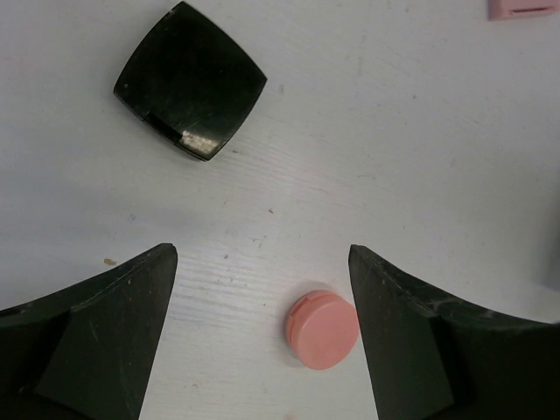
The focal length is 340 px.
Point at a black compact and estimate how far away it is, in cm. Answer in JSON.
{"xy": [187, 80], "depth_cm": 18.6}
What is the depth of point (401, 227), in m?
0.281
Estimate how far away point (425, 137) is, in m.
0.277
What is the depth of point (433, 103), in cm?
27.5
